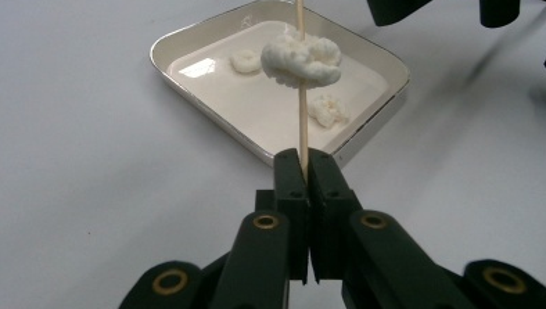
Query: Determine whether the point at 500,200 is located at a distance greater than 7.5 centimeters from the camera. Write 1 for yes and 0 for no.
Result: 1
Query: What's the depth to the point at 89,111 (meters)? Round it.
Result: 0.18
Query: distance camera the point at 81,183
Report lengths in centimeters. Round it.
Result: 15
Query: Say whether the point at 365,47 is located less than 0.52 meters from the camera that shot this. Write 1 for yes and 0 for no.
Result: 1
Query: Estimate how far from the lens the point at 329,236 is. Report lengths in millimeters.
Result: 74
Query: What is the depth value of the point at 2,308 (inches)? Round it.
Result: 4
